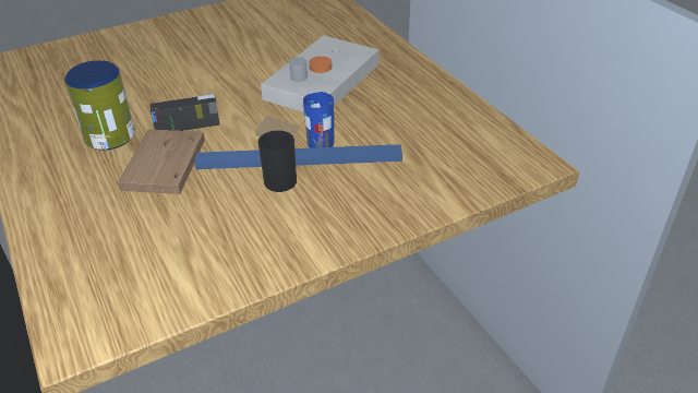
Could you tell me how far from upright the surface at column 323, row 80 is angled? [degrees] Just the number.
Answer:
90
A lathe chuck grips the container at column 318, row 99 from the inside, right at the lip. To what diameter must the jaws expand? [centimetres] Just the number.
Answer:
4.1
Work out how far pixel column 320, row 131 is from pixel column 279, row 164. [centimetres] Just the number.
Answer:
10.4
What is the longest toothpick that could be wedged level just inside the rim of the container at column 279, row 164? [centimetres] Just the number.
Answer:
4.1
